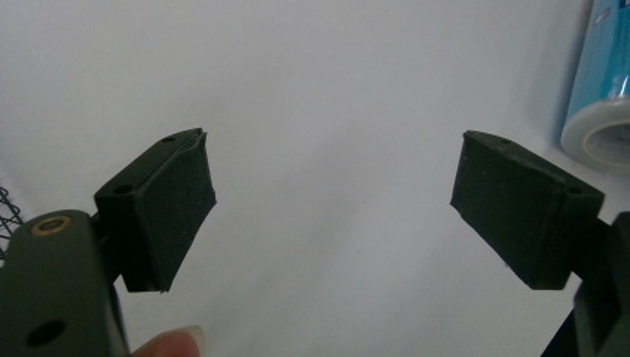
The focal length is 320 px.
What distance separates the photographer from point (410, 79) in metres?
0.223

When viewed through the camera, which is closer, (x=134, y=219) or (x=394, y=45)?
(x=134, y=219)

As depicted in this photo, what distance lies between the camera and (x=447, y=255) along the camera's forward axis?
0.577 ft

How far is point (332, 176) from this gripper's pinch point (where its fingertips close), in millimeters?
79

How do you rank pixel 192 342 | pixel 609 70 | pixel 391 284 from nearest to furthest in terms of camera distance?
pixel 192 342
pixel 391 284
pixel 609 70

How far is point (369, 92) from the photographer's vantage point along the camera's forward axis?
21.4 cm

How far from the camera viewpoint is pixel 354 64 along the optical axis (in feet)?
0.728

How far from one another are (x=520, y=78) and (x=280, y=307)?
0.232m

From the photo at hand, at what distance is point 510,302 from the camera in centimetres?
17.0

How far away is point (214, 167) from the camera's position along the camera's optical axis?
0.590 ft

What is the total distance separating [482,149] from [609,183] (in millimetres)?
189

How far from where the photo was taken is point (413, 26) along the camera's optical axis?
24.5 centimetres

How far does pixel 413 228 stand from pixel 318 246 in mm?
55

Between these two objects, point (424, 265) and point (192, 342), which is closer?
point (192, 342)

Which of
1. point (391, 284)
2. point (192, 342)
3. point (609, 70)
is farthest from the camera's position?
point (609, 70)

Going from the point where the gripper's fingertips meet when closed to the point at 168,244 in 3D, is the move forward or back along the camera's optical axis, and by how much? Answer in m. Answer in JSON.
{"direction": "back", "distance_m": 0.028}

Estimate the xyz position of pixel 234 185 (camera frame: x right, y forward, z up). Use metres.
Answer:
(-0.044, 0.177, -0.003)

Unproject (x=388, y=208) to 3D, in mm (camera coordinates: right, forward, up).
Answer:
(41, 183, -17)

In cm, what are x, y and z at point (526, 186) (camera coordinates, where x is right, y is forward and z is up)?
(5.1, 7.7, -0.2)

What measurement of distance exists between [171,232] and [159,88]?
14.6 cm

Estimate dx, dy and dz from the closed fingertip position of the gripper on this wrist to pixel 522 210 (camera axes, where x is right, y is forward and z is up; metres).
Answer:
(0.046, -0.029, -0.012)

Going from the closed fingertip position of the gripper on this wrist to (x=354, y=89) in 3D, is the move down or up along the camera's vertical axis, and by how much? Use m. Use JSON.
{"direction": "up", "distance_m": 0.054}

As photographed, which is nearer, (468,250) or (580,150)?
(468,250)

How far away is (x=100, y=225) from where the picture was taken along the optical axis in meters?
0.071

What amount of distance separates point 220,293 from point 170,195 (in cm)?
9.0

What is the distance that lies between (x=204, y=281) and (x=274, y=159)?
74 millimetres

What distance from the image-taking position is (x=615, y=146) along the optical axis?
0.676 feet
